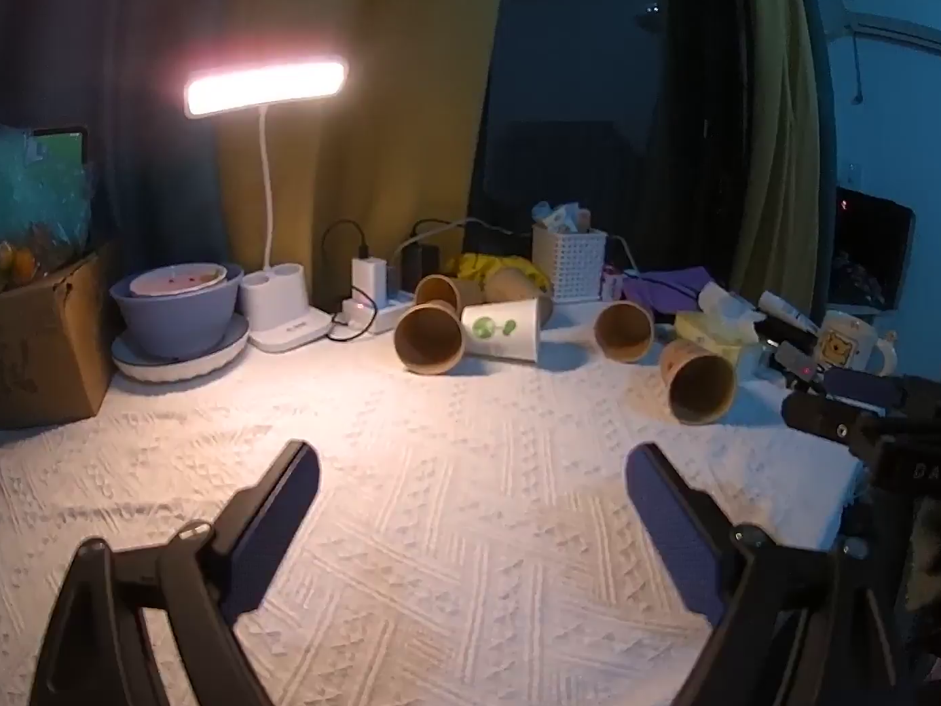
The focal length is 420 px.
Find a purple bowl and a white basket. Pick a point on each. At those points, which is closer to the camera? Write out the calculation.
Purple bowl: at (172, 327), depth ≈ 33.9 cm
White basket: at (572, 259), depth ≈ 63.4 cm
Comparison: 33.9 < 63.4
Closer to the camera: purple bowl
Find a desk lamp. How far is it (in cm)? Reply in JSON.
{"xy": [273, 299], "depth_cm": 46.1}
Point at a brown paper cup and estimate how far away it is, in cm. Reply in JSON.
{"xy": [700, 379], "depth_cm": 37.6}
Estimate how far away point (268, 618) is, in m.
0.157
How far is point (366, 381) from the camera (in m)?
0.400
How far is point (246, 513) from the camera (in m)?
0.076
